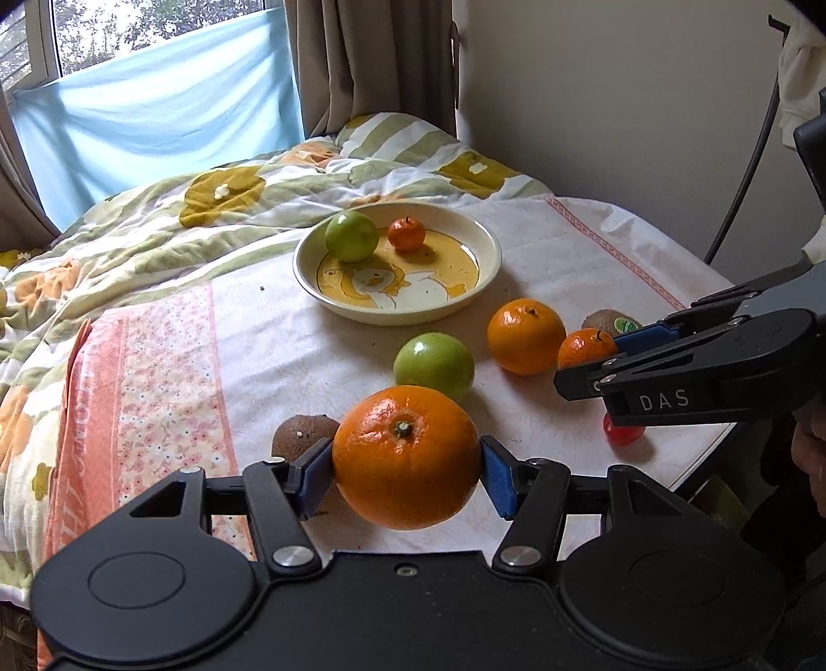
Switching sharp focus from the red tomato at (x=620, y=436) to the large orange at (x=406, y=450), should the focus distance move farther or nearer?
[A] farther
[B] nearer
B
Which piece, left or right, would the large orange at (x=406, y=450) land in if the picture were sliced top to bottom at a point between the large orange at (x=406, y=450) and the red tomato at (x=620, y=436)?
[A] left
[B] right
A
